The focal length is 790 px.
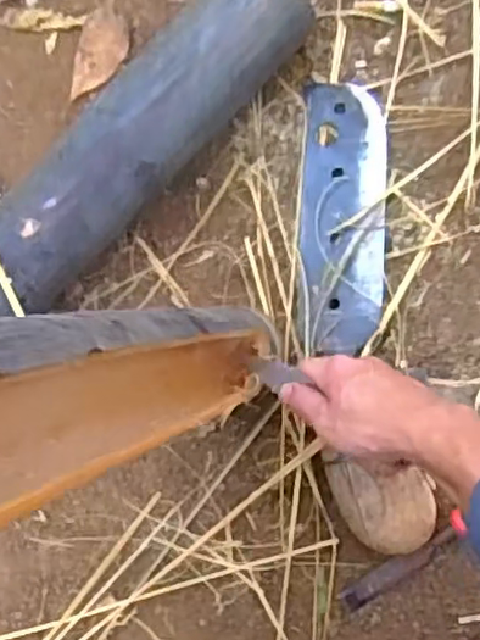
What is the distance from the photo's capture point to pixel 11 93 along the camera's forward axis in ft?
2.429

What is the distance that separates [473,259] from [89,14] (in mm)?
390

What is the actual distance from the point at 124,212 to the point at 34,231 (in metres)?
0.071

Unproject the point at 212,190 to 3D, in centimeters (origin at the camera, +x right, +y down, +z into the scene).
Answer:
(-2.2, -10.4, 69.4)

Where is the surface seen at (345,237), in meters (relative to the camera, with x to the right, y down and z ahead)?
(0.088, -0.064, 0.659)

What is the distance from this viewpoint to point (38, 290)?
2.099ft

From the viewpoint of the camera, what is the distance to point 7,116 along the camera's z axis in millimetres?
739

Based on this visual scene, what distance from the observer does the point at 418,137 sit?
66.7 centimetres

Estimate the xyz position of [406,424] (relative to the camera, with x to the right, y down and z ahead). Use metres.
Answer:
(0.108, 0.069, 0.498)

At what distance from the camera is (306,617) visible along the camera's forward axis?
0.634 meters

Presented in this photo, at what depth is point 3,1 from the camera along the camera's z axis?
29.47 inches

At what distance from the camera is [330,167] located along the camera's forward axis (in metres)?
0.671

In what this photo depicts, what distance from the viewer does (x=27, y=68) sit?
74.0cm

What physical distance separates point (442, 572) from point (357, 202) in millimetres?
312

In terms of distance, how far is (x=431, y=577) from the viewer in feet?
2.040

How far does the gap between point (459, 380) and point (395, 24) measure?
296 millimetres
